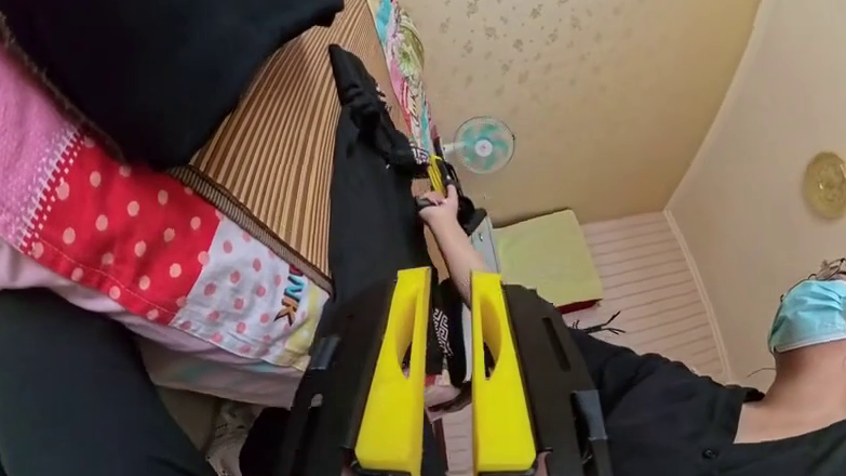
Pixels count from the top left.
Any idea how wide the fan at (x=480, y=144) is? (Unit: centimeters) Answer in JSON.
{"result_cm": 35}
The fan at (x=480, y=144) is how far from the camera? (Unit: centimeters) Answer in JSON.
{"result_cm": 170}
